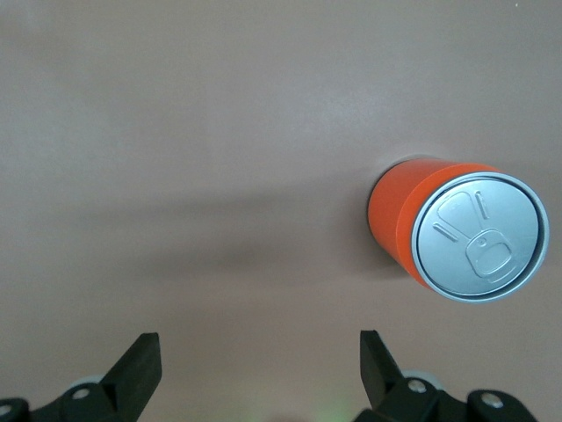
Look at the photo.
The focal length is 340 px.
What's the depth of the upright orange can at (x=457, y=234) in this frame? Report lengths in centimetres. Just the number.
41

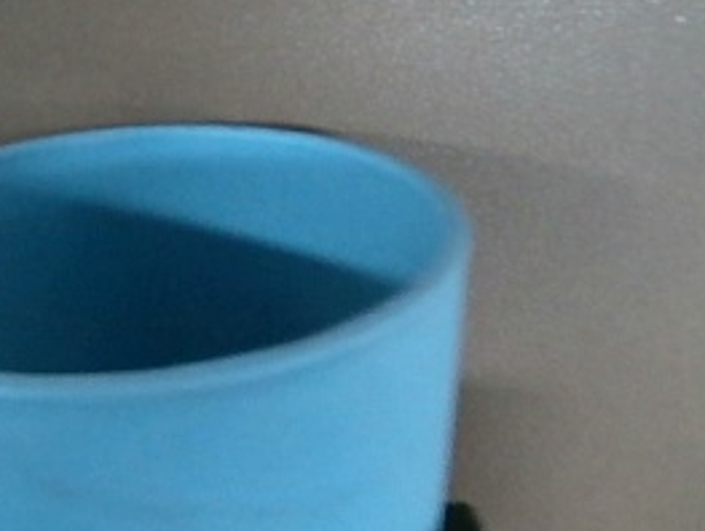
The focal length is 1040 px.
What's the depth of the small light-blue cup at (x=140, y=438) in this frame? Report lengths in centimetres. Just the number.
10

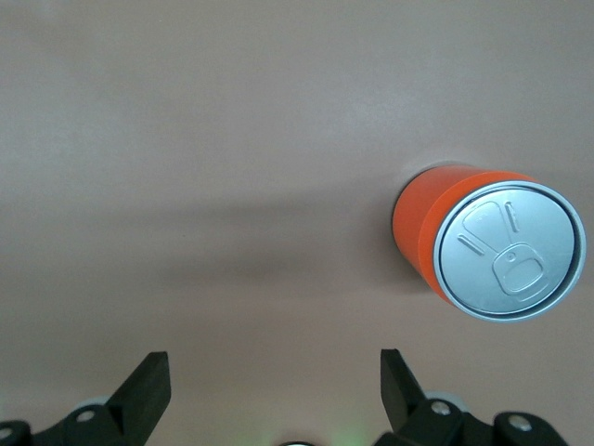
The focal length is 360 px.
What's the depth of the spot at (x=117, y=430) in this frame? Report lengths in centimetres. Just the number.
9

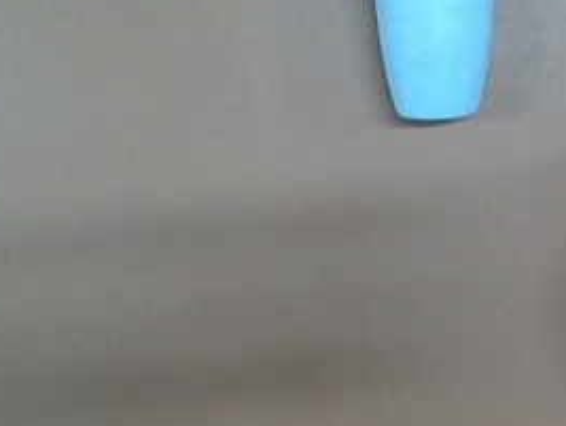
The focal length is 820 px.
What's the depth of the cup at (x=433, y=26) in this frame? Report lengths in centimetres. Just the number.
49

